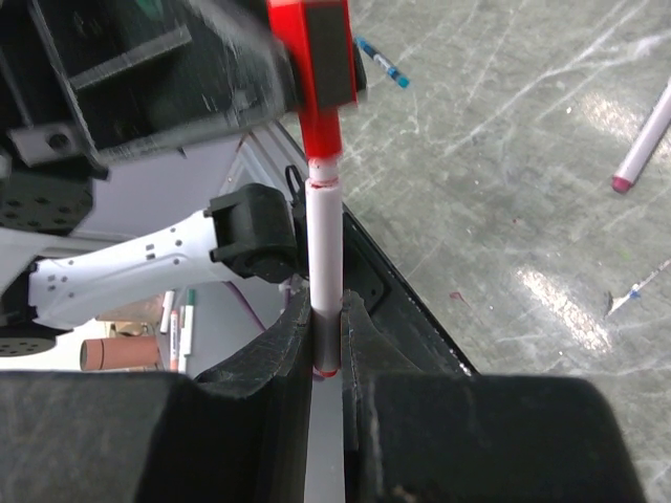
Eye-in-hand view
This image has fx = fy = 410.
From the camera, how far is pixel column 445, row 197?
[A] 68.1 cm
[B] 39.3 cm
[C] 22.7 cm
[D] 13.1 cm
B
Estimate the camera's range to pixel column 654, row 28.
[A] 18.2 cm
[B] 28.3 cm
B
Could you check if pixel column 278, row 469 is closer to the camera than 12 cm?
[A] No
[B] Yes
B
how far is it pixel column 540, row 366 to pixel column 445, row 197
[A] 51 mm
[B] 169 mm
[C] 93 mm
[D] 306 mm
B
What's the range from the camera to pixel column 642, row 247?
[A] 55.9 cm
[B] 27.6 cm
B
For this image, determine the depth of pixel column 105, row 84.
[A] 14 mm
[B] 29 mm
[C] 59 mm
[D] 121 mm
D
